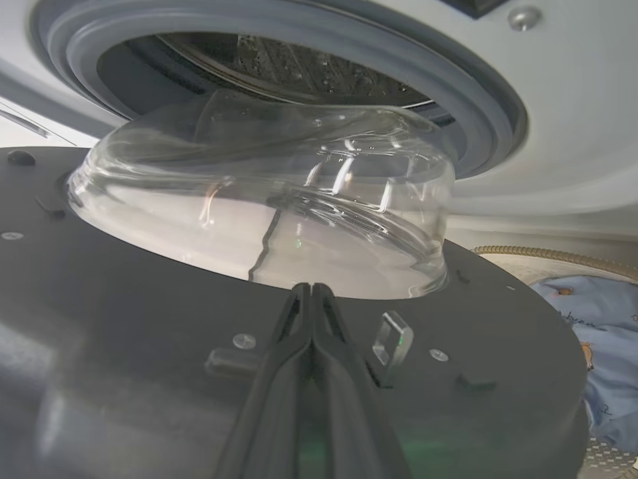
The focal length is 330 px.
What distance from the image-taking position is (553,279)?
19.55 inches

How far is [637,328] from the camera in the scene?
13.23 inches

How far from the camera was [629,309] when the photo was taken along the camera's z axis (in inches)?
14.07

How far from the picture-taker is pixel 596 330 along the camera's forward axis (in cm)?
36.7

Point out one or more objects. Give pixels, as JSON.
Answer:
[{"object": "glass bowl", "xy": [275, 199]}]

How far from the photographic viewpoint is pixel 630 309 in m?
0.358
